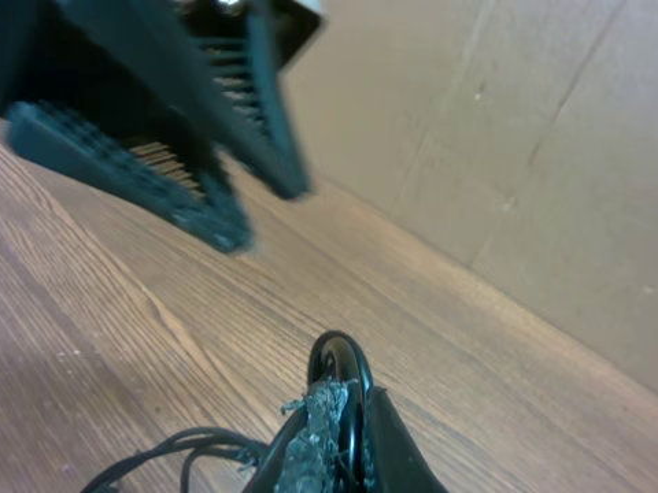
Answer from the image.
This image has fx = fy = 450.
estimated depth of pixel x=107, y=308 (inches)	16.8
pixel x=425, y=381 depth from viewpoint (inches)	17.6
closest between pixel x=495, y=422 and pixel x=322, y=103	pixel x=495, y=422
